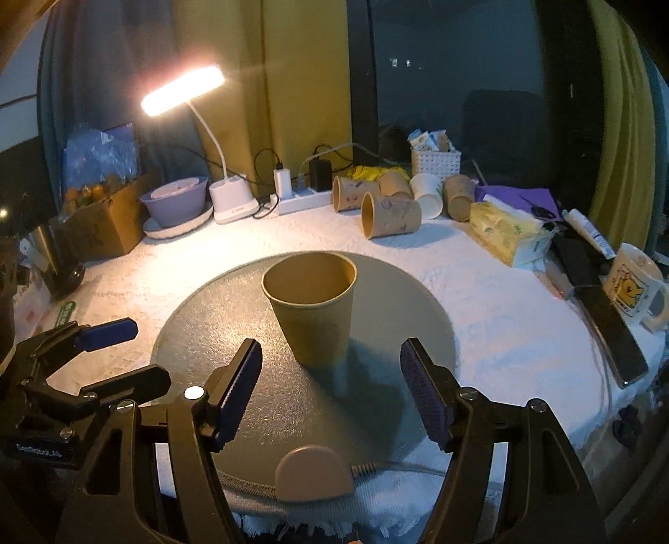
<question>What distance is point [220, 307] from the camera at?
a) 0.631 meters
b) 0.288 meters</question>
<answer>b</answer>
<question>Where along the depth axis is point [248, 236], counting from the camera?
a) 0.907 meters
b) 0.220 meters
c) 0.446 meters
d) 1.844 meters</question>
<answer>c</answer>
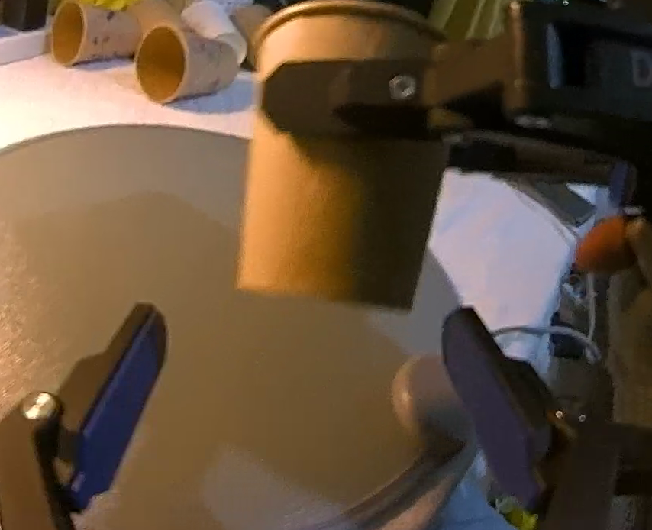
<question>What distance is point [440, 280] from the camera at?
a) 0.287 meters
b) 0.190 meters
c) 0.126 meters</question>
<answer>a</answer>
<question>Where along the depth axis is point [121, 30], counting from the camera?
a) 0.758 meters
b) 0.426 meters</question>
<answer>b</answer>
